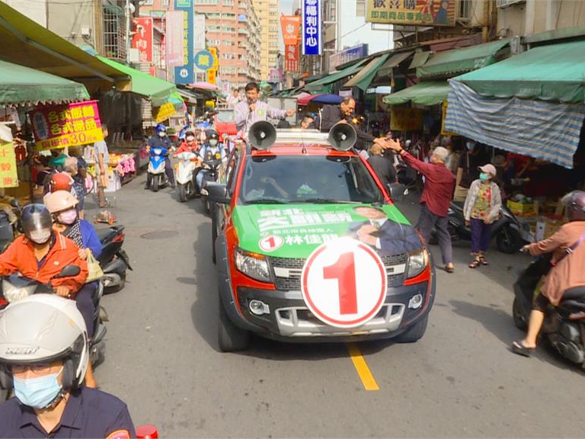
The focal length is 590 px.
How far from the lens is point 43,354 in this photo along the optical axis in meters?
2.36

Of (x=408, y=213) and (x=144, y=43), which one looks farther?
(x=144, y=43)

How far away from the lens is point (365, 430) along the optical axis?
434 centimetres

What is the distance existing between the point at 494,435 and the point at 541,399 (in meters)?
0.85

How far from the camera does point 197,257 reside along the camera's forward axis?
984 centimetres

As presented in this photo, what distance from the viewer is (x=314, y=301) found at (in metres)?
5.03

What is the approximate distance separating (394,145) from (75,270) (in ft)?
15.6

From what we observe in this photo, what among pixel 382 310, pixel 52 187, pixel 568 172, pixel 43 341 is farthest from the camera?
pixel 568 172

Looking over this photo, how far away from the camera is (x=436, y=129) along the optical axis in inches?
717

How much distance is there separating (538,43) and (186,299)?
9.22 meters

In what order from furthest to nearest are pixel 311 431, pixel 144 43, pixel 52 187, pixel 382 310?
1. pixel 144 43
2. pixel 52 187
3. pixel 382 310
4. pixel 311 431

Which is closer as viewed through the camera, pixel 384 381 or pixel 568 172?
pixel 384 381

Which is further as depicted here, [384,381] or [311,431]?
[384,381]

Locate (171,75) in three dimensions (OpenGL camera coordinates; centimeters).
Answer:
(-850, 1008, -4202)

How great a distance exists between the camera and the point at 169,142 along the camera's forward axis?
18.6 m

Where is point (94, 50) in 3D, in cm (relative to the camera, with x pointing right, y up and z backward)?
(-779, 664, -2374)

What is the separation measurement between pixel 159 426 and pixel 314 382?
54.3 inches

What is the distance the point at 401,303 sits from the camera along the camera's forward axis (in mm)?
5198

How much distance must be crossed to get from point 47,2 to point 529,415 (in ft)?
80.4

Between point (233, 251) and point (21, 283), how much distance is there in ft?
5.86

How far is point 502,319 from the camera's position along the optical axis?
6.97 m

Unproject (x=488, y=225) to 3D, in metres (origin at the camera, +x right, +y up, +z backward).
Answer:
(3.19, -0.09, -9.43)

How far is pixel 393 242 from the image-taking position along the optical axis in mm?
5376
